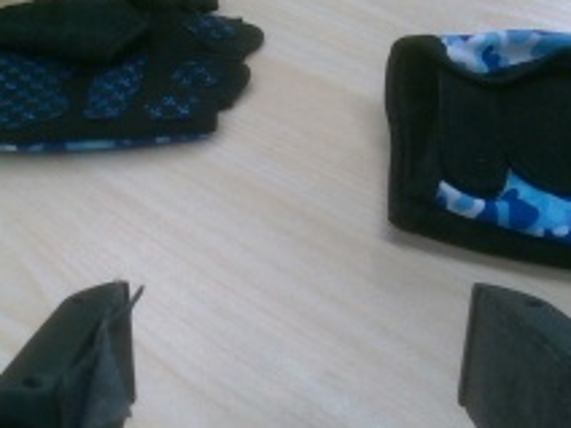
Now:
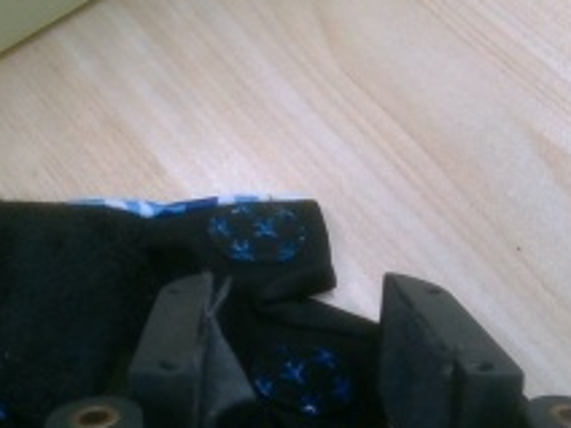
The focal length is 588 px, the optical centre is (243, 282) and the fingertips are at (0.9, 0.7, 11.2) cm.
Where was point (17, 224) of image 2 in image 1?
[59, 0]
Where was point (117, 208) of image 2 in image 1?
out of view
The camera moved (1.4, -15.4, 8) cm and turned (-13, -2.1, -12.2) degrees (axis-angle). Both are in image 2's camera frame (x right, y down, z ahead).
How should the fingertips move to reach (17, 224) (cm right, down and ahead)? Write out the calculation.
In image 1: (59, 0)
Lens distortion: small
Without the rotation = (59, 0) rotated by (13, 2.1, 12.2) degrees = (143, -221)
Shift in y = -221 - 224 = -445 px
Pixels from centre = -221 - 282 = -503 px
Depth = (focal length · move down - pixels from centre · move ahead) / shift = (588 · (-15.4) - (-503) · 8) / (-445) = (-9055.2 - (-4024)) / (-445) = -5031.2 / (-445) = 11.3 cm
Right of the camera = (x - centre x) · depth / focal length = (17 - 243) · 11.3 / 588 = -4.3 cm
Down from the camera = (y - centre y) · depth / focal length = (224 - 282) · 11.3 / 588 = -1.1 cm
Offset = (right, down, depth) - fingertips = (-4.3, -1.1, 11.3) - (0.9, 0.7, 11.2) = (-5.2, -1.8, 0.1) cm
Would closing now pinch that exact spot? no
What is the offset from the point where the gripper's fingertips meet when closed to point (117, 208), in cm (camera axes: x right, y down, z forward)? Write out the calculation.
In image 1: out of view, so can't triangulate
Estimated depth ≈ 11.3 cm
Right of the camera = (x - centre x) · depth / focal length = (117 - 243) · 11.3 / 588 = -2.4 cm
Down from the camera = (y - centre y) · depth / focal length = (208 - 282) · 11.3 / 588 = -1.4 cm
Offset = (right, down, depth) - fingertips = (-2.4, -1.4, 11.3) - (0.9, 0.7, 11.2) = (-3.3, -2.1, 0.1) cm
Would closing now pinch that exact spot? no
